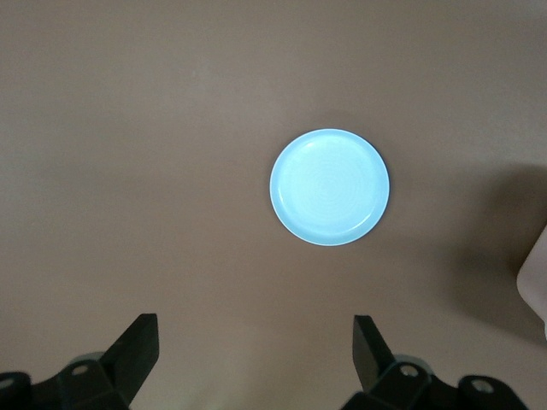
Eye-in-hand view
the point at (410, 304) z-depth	553 millimeters.
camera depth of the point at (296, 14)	497 millimeters.
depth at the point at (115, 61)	569 millimeters.
